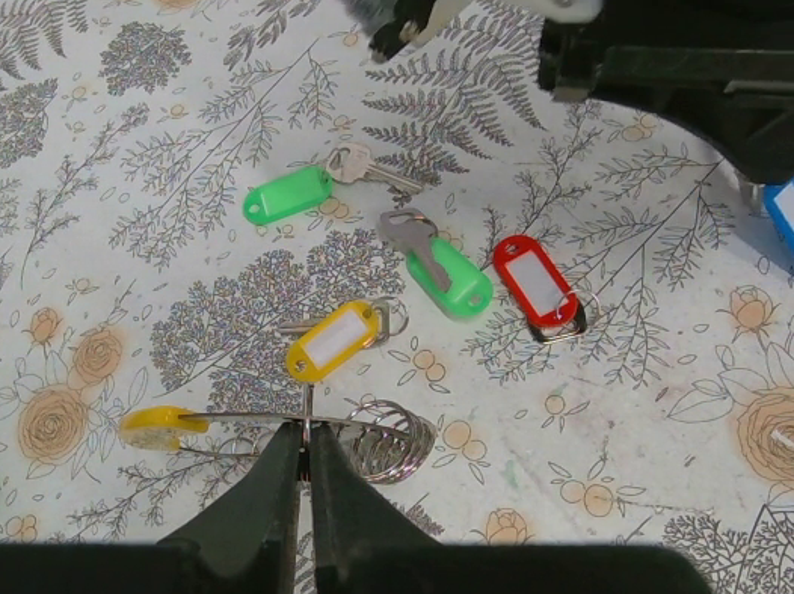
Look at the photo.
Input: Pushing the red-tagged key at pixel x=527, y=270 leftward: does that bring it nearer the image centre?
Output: Yes
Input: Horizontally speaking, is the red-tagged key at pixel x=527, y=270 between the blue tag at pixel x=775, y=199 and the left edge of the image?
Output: Yes
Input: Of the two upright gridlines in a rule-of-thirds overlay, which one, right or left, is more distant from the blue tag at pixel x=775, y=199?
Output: Left
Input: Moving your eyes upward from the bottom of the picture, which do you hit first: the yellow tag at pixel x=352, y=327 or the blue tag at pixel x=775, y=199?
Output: The yellow tag
